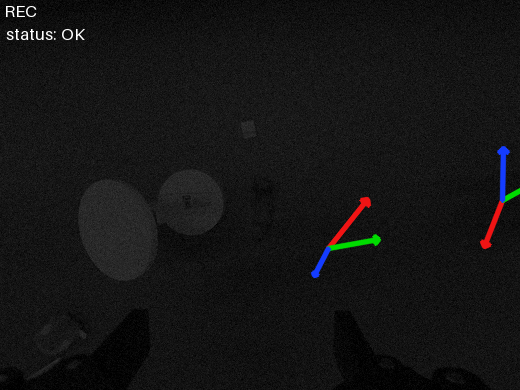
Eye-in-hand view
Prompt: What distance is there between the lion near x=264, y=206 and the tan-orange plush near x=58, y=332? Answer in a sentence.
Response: From the lion near x=264, y=206 to the tan-orange plush near x=58, y=332 it is 47.1 cm.

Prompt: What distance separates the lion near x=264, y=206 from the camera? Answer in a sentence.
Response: Seen from the camera, the lion near x=264, y=206 lies at a depth of 53.7 cm.

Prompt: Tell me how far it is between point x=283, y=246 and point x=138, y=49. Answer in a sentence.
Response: The 3D distance between point x=283, y=246 and point x=138, y=49 comes to 44.5 cm.

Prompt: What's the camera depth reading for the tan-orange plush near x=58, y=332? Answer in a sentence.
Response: The distance from the camera to the tan-orange plush near x=58, y=332 is 60.3 cm.

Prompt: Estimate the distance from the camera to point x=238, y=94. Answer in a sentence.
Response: Point x=238, y=94 sits 56.2 cm from the camera.

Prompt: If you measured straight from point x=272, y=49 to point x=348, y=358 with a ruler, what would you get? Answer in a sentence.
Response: As the crow flies, point x=272, y=49 to point x=348, y=358 is 53.8 cm.

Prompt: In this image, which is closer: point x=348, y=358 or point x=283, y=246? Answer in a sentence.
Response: Of point x=283, y=246 and point x=348, y=358, the one nearer the lens is point x=348, y=358.

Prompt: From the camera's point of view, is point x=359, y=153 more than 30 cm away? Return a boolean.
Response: True

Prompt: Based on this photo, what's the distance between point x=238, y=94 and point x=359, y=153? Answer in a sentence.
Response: Measured in 3D, the distance from point x=238, y=94 to point x=359, y=153 is 24.2 cm.

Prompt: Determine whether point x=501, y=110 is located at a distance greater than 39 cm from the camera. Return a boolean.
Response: True

